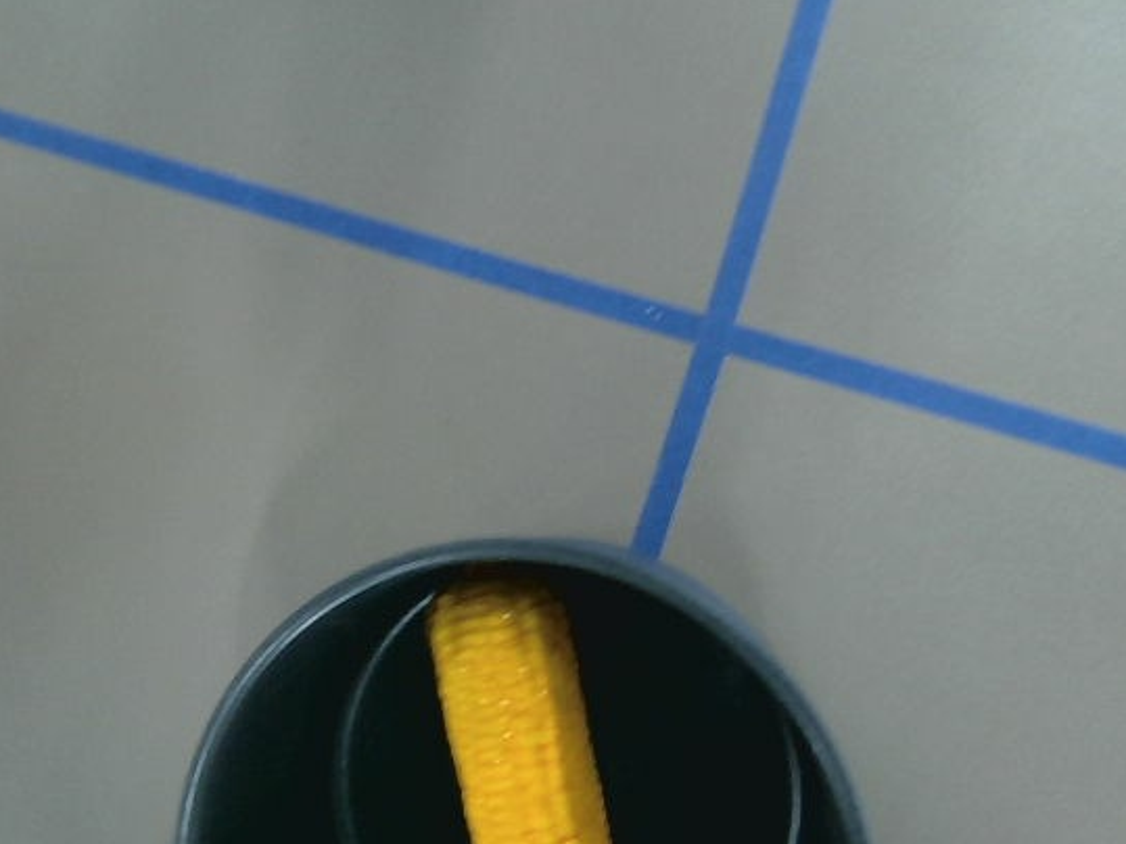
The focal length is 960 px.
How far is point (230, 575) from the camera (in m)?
0.34
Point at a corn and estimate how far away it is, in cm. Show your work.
Location: (500, 642)
Opposite edges: (461, 784), (592, 759)
Size in the image = √((592 - 461)² + (784 - 759)²) = 133 px
Real size ≈ 3.9 cm
Distance = focal length × real size / size in the image = 960 × 3.9 / 133 = 28.2 cm
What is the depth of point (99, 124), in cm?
34.4
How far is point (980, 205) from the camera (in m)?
0.30
